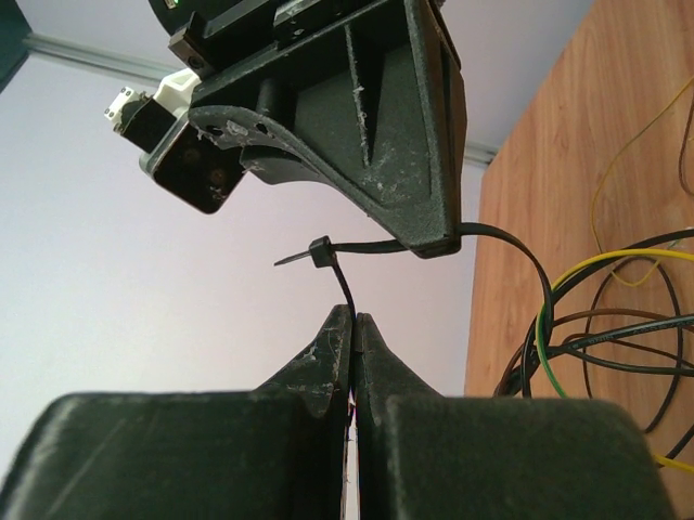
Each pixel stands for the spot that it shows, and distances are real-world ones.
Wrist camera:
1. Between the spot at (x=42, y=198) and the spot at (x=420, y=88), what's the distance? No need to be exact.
~0.84 metres
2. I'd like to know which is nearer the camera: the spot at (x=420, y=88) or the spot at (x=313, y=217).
the spot at (x=420, y=88)
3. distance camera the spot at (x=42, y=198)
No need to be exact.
~0.74 metres
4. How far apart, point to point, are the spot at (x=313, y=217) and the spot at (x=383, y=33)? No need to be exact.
~0.64 metres
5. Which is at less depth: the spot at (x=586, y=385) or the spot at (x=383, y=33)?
the spot at (x=383, y=33)
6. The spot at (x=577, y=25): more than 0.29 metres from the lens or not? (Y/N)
Y
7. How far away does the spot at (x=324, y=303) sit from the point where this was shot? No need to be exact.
~0.70 metres
